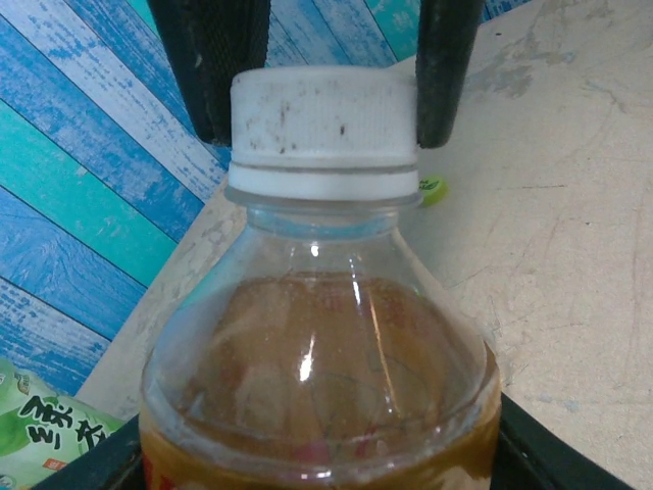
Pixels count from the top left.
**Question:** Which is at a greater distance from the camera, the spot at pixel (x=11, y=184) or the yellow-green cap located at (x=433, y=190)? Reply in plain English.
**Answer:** Ranking the spot at pixel (x=11, y=184) and the yellow-green cap located at (x=433, y=190) by depth, the farther comes out as the spot at pixel (x=11, y=184).

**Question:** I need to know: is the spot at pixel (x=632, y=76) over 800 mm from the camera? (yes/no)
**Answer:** No.

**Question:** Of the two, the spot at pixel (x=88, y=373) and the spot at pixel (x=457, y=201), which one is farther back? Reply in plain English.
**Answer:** Of the spot at pixel (x=88, y=373) and the spot at pixel (x=457, y=201), the more remote from the camera is the spot at pixel (x=88, y=373).

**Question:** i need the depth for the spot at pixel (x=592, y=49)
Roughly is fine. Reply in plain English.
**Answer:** Measured from the camera, the spot at pixel (x=592, y=49) is 378 mm away.

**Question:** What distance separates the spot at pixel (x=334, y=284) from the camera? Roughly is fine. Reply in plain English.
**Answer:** The camera is separated from the spot at pixel (x=334, y=284) by 60 mm.

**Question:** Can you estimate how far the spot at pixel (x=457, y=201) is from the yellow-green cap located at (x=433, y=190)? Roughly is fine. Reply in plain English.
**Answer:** The distance of the yellow-green cap located at (x=433, y=190) from the spot at pixel (x=457, y=201) is about 25 mm.

